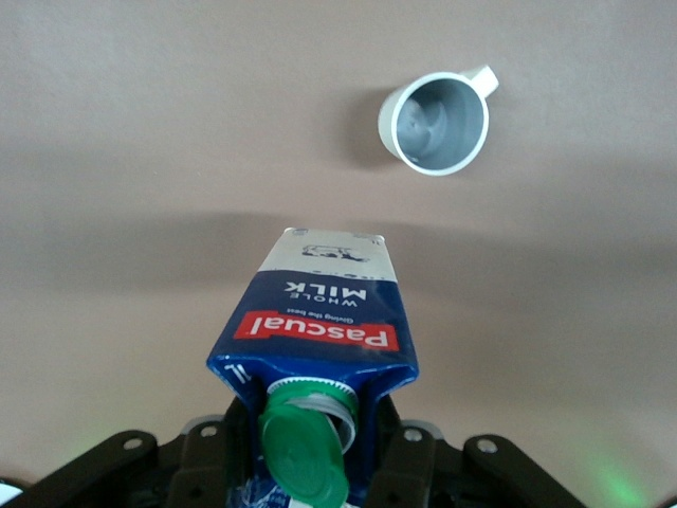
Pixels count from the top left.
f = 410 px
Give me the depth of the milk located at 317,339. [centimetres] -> 14.8 centimetres
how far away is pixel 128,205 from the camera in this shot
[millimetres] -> 443 millimetres
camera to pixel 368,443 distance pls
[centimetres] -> 13.9 centimetres
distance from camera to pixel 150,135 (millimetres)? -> 422 millimetres
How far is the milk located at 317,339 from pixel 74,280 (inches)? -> 17.2 inches
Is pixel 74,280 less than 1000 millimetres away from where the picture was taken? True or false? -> true
